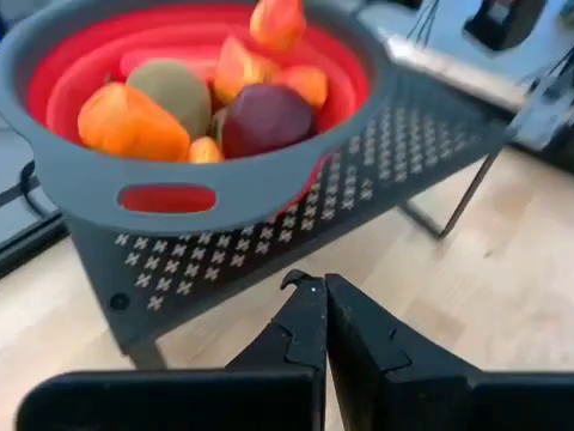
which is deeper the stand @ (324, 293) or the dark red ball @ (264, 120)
the dark red ball

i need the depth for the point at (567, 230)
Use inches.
16.8 inches

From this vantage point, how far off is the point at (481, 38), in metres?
0.200 metres

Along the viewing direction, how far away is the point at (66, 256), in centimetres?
36.7 centimetres

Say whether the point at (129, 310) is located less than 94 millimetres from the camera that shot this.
no

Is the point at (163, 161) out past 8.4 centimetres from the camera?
yes

